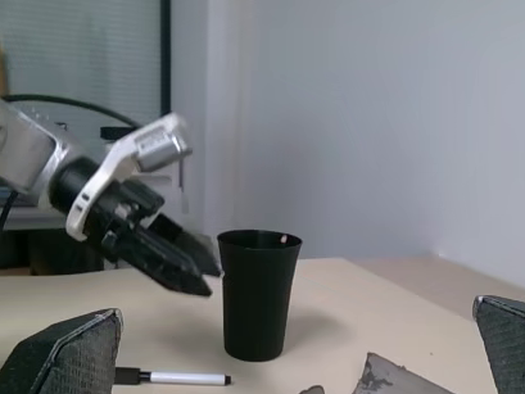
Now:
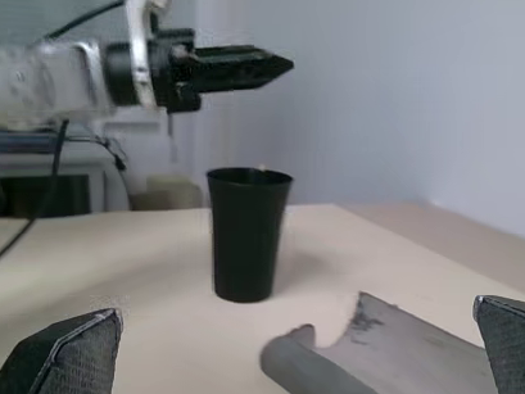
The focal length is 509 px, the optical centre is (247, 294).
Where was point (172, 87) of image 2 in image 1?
moved
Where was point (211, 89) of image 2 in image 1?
moved
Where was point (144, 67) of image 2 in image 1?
moved
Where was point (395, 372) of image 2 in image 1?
out of view
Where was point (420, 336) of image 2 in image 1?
out of view
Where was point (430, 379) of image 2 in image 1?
out of view
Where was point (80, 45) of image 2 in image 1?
moved
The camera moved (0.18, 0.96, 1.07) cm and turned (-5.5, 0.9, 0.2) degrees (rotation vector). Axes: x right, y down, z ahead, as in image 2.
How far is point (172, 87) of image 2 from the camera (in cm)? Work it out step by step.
In image 1: it moved, so can't triangulate
Depth: about 38.3 cm
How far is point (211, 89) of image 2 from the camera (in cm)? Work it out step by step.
In image 1: it moved, so can't triangulate
Depth: about 39.4 cm
